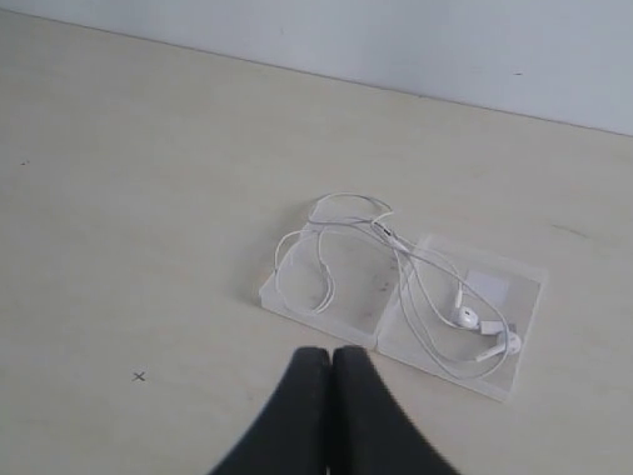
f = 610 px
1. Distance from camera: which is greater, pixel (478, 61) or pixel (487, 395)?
pixel (478, 61)
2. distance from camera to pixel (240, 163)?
586 millimetres
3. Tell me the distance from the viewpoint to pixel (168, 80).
686 millimetres
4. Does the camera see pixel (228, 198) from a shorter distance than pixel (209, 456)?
nope
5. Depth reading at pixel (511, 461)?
381 millimetres
